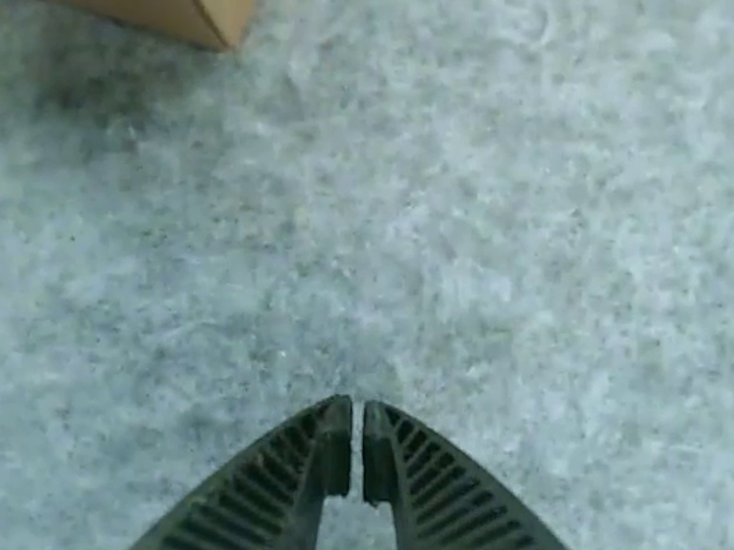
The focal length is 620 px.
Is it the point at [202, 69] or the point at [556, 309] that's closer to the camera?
point at [556, 309]
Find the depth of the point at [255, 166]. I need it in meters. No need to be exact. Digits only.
0.15
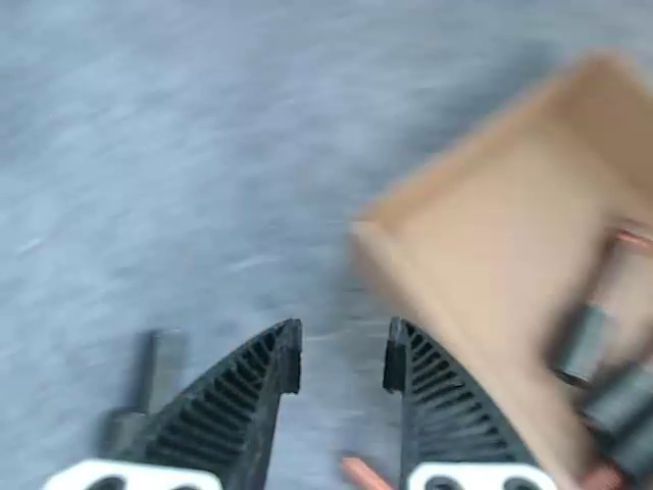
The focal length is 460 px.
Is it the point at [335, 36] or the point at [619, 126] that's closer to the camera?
point at [619, 126]
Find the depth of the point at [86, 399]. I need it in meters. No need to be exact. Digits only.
0.20
